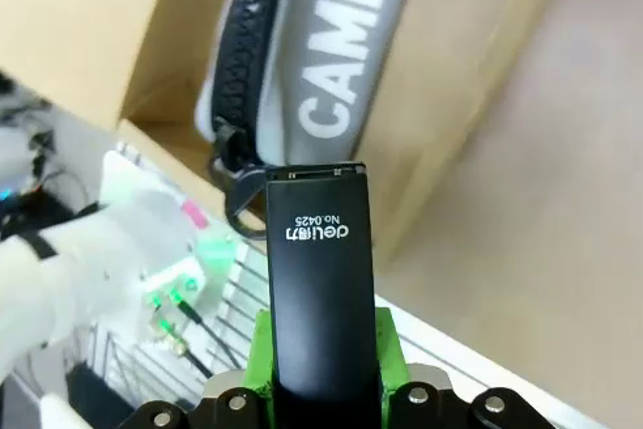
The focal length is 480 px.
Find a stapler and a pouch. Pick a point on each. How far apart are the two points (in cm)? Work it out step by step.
Stapler: pixel (322, 331), depth ~ 11.6 cm
Pouch: pixel (349, 32), depth ~ 25.7 cm
Offset across the image ~ 13.8 cm
Depth offset = 25.7 - 11.6 = 14.1 cm
Straight-line distance = sqrt(offset across the image**2 + depth offset**2) = sqrt(13.8**2 + 14.1**2) = 19.7 cm
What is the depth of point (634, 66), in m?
0.210
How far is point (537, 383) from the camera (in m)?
0.279
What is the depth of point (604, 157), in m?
0.232
